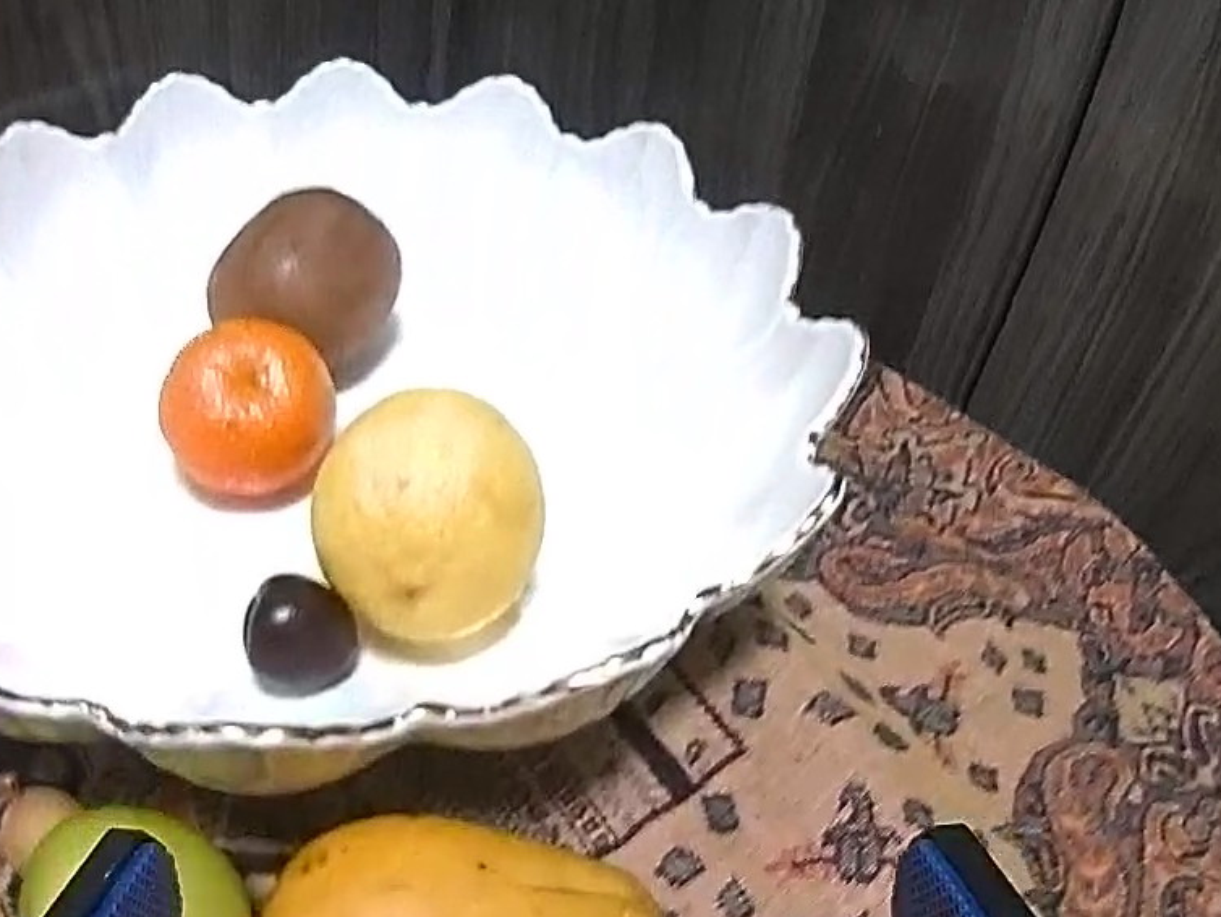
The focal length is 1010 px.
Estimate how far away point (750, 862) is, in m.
0.21
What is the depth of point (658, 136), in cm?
31.2
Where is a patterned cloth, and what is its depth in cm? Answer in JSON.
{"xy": [1006, 676], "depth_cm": 25.4}
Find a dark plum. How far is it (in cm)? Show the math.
Location: (297, 634)
Endpoints: (279, 575), (319, 694)
Size in pixels = √((319 − 279)² + (694 − 575)²) = 126 px
True size ≈ 2.8 cm
Depth = focal length × true size / size in pixels = 1010 × 2.8 / 126 = 22.4 cm
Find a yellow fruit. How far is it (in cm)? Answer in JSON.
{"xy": [426, 512], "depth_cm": 20.5}
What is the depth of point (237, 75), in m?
0.49
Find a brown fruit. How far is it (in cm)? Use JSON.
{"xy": [305, 276], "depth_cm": 27.5}
